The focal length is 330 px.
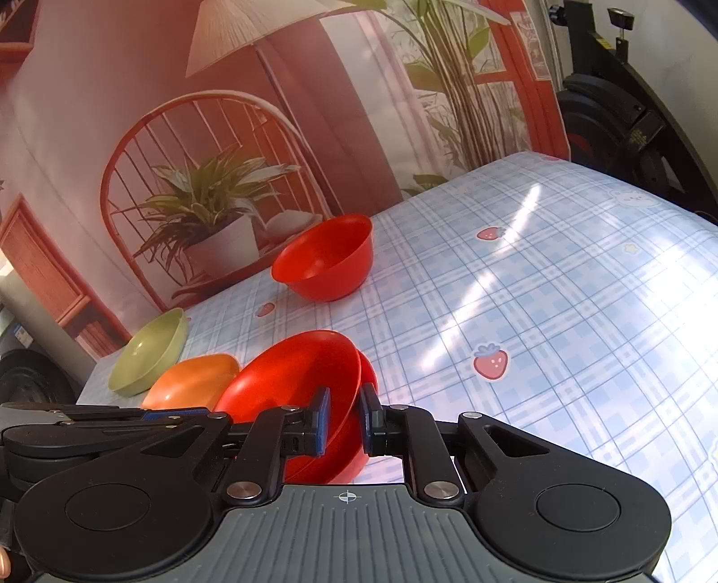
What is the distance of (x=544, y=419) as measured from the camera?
0.166 meters

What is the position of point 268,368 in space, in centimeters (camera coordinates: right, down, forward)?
(-4.8, 3.6, 20.9)

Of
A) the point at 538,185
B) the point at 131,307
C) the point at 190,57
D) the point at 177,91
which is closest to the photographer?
the point at 538,185

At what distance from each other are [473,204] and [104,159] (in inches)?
23.92

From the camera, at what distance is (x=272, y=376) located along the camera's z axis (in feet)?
0.682

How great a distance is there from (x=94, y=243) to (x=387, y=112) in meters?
0.611

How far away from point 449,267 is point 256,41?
45.3 cm

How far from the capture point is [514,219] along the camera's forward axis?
1.033 ft

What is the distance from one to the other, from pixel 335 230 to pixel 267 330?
13.7 centimetres

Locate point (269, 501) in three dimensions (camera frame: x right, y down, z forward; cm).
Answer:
(-1.4, 3.5, 5.4)

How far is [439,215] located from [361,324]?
0.186 m

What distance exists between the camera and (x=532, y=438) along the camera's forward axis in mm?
72

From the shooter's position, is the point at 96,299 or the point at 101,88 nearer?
the point at 101,88

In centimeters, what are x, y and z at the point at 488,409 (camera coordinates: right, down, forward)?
(9.1, 6.0, 18.9)

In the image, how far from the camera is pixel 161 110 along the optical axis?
418mm

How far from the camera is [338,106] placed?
47.3 cm

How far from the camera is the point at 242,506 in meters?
0.052

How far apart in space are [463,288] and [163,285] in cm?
58.3

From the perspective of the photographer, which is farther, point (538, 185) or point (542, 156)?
point (542, 156)

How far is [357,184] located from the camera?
56.7cm

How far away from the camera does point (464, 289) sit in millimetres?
277

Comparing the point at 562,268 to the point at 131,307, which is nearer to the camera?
the point at 562,268

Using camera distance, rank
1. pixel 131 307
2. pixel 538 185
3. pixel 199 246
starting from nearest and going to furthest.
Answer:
pixel 538 185, pixel 199 246, pixel 131 307
